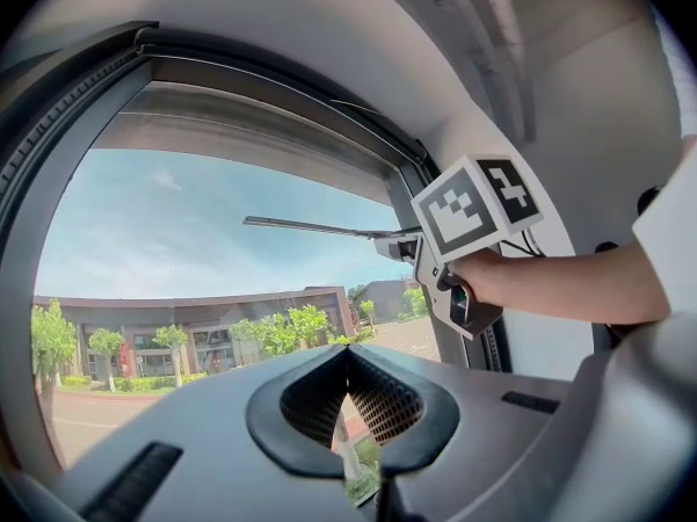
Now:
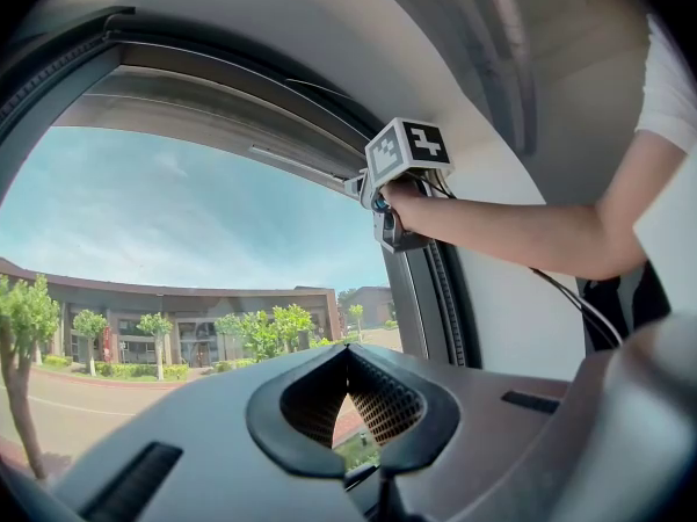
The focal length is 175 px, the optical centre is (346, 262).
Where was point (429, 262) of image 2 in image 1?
hidden
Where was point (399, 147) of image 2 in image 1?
moved
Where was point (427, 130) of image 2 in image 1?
moved
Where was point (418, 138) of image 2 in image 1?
moved
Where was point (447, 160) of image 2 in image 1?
moved
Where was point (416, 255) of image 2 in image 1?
hidden
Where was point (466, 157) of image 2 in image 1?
hidden
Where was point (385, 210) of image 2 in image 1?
moved
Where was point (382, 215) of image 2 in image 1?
moved
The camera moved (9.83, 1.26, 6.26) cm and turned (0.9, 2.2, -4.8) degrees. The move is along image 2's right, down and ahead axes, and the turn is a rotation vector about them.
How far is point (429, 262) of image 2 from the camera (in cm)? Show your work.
Same point in image 1: hidden, so can't triangulate
Estimated depth: about 40.2 cm
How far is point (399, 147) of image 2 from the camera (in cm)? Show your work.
Same point in image 1: it moved, so can't triangulate
Estimated depth: about 16.0 cm
